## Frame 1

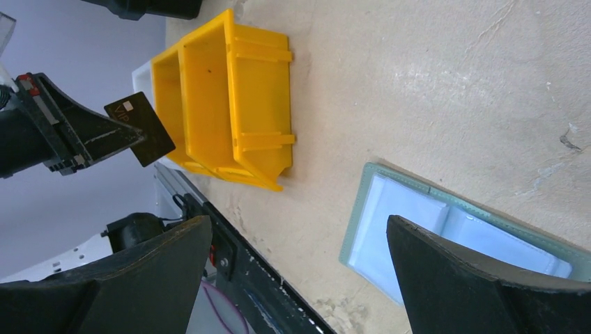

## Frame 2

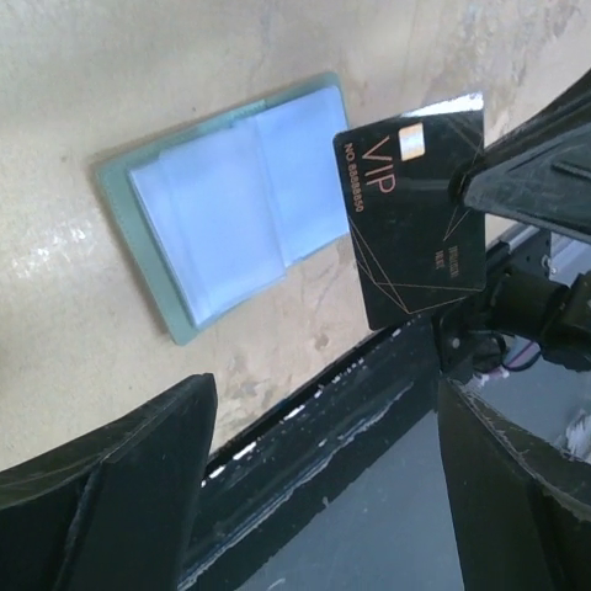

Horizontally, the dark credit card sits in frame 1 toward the left.
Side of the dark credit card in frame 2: right.
